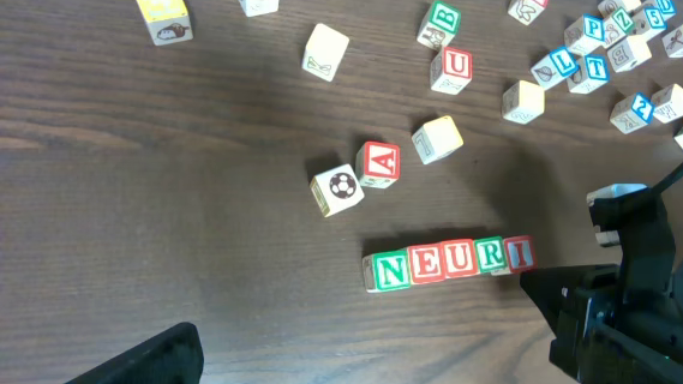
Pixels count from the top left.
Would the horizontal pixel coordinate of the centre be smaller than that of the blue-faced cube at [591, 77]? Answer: Yes.
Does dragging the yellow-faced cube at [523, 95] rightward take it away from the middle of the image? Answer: Yes.
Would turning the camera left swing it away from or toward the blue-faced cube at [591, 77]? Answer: Away from.
